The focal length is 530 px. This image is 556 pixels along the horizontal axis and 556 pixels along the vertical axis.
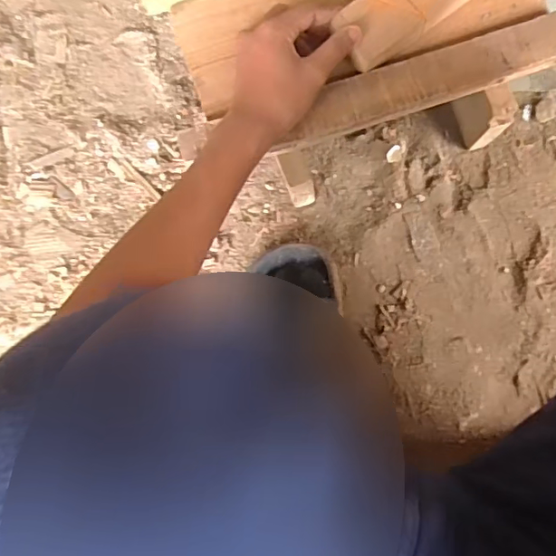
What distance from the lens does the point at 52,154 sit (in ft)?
1.95

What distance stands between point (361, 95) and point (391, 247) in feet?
0.59

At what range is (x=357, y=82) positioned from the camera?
17.32 inches

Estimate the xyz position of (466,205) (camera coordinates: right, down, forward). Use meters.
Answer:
(0.208, -0.080, 0.555)

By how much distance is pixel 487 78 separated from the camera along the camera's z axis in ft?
1.43

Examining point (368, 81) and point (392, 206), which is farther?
point (392, 206)

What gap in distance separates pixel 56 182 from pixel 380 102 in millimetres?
362

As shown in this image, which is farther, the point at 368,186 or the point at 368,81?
the point at 368,186

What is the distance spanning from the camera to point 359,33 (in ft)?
1.35

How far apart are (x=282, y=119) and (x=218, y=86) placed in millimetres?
109

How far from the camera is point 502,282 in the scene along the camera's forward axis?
552 millimetres

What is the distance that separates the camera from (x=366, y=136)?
1.866ft

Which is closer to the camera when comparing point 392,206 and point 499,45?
point 499,45

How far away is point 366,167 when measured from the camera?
0.57 metres

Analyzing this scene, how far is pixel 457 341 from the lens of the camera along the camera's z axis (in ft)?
1.83

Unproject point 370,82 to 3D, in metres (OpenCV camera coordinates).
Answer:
(0.082, -0.169, 0.439)

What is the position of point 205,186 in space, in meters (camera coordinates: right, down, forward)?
(-0.047, -0.064, 0.365)

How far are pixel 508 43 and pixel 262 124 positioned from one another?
0.765 ft

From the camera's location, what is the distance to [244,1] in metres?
0.47

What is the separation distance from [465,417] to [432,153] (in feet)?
0.93

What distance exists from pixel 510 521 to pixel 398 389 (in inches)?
8.38
